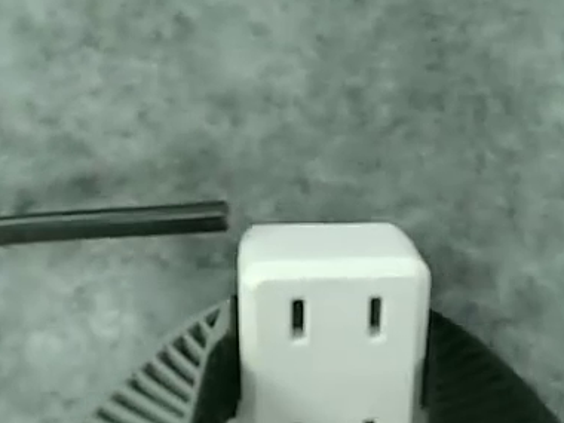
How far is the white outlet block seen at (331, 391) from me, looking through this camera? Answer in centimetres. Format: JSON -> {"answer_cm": 10.3}
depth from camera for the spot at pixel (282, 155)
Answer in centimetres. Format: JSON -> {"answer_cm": 12.7}
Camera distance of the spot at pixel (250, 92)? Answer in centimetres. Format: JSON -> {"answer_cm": 12.5}
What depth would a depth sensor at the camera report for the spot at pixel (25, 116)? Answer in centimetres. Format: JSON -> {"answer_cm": 12.2}
